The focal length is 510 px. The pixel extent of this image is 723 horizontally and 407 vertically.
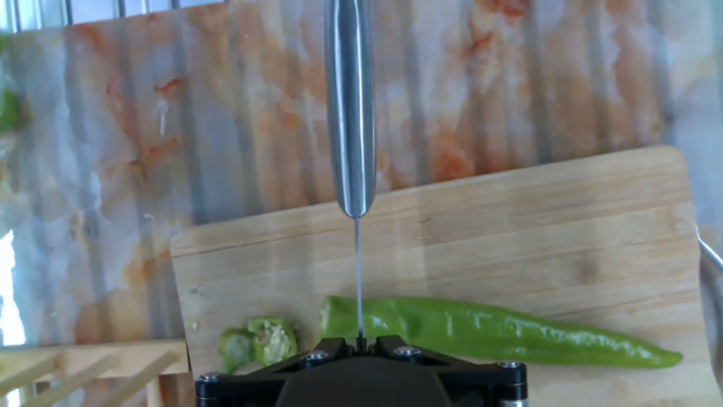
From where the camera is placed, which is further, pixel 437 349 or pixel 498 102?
pixel 498 102

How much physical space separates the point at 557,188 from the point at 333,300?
6.30 inches

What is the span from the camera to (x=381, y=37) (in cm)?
34.9

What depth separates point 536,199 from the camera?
1.075 ft

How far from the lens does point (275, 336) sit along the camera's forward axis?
0.331m

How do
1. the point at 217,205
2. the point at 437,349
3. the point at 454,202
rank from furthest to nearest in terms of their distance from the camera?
the point at 217,205 → the point at 454,202 → the point at 437,349

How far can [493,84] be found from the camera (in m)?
0.344

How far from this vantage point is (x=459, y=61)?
0.345m

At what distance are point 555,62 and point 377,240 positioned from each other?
0.167m

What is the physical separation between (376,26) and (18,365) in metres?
0.347

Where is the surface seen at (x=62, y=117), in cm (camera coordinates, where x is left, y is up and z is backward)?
(21.8, 6.7, -36.8)

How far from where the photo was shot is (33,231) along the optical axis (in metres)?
0.372

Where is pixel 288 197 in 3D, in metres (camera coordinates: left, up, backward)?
(0.054, 0.009, -0.357)

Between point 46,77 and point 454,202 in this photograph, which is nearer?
point 454,202

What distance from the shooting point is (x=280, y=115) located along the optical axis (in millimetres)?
356

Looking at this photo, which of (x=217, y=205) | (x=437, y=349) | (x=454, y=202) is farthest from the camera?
(x=217, y=205)

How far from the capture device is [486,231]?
33.0cm

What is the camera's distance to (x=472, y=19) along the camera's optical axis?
0.344 m

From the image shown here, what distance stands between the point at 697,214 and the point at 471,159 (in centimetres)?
15.1

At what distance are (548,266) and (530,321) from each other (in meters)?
0.040

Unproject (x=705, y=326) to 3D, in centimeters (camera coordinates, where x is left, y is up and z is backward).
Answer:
(-21.4, -7.3, -32.2)

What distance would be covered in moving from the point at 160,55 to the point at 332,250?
184 mm

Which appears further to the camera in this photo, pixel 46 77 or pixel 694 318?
pixel 46 77
